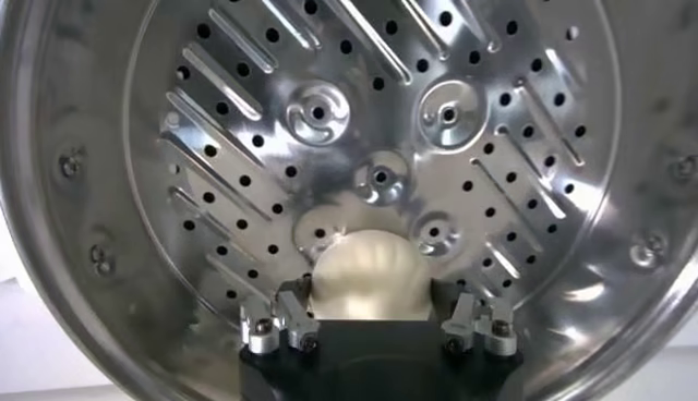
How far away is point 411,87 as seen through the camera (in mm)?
192

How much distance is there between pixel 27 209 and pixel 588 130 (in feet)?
0.889

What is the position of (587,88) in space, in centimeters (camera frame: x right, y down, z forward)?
(12.8, -6.4, 19.7)

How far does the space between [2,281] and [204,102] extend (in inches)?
15.25

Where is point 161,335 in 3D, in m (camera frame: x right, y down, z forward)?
(-0.104, 0.071, 0.195)

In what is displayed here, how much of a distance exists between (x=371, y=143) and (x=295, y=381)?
0.127 meters

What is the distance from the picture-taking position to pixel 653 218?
0.188m

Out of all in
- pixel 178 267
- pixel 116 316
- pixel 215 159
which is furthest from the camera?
pixel 178 267

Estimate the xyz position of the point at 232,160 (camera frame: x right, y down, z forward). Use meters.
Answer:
(-0.067, -0.025, 0.202)

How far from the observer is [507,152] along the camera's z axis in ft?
0.683

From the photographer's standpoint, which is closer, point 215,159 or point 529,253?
point 215,159

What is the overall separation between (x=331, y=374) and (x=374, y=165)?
11.5cm

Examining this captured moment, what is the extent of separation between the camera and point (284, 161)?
0.205 metres

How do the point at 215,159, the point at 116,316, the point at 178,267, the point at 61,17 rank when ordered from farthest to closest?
1. the point at 178,267
2. the point at 215,159
3. the point at 116,316
4. the point at 61,17

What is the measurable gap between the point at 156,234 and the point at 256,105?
0.326 ft

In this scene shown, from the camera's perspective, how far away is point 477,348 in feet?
0.497

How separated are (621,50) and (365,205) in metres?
0.156

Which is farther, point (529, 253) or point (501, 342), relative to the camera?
point (529, 253)

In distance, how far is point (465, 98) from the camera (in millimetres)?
195

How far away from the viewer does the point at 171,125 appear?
0.630 feet

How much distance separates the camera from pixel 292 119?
0.641ft

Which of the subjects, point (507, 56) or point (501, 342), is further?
point (507, 56)

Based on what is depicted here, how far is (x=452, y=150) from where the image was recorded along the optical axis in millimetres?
206
